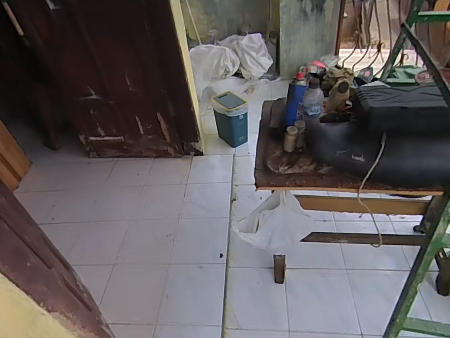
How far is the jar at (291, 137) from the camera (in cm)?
101.9
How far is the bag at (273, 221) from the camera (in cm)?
111.4
